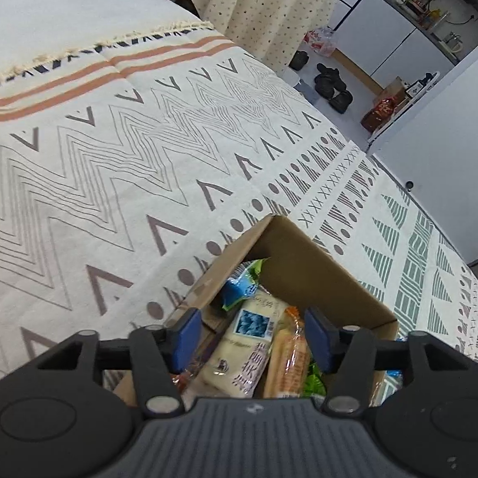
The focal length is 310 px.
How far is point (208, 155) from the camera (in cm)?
38.0
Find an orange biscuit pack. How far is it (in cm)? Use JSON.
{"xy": [292, 358], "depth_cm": 22.9}
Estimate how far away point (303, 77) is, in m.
1.71
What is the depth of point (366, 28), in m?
1.97
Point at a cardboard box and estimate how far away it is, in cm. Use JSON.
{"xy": [311, 271], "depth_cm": 26.4}
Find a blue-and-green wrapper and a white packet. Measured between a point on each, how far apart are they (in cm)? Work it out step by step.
Blue-and-green wrapper: pixel (242, 287), depth ≈ 25.4 cm
White packet: pixel (244, 350), depth ≈ 22.7 cm
Difference across the image ≈ 4.5 cm
Depth difference = 25.4 - 22.7 = 2.7 cm
Distance = √(difference across the image² + depth difference²) = √(4.5² + 2.7²) = 5.2 cm
